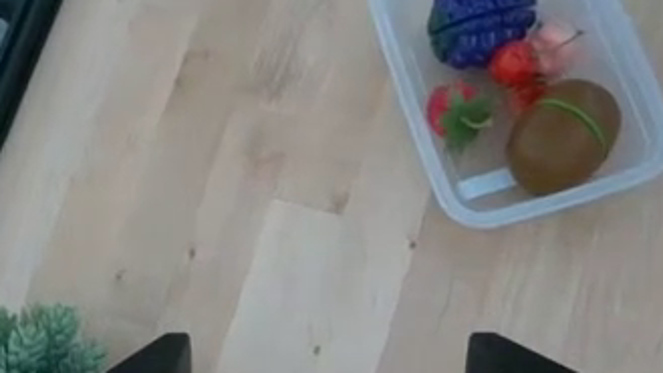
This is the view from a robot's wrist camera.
The range from the camera to the point at 317,216 is 41 centimeters.
As the crow flies, the point at 317,216 to the point at 283,37 is 13 centimeters.
Straight-line distance, the point at 325,140 to the point at 545,321: 17 centimeters.
Relative to the camera, the point at 581,33 sits at a depth of 39 centimeters.
Between the point at 518,291 and the point at 283,37, the one that lies farther from the camera is the point at 283,37.
Taking depth into account, the point at 31,301 and the point at 518,291 are 31 centimeters apart.
The point at 545,321 lies at roughly 37 centimeters from the camera.
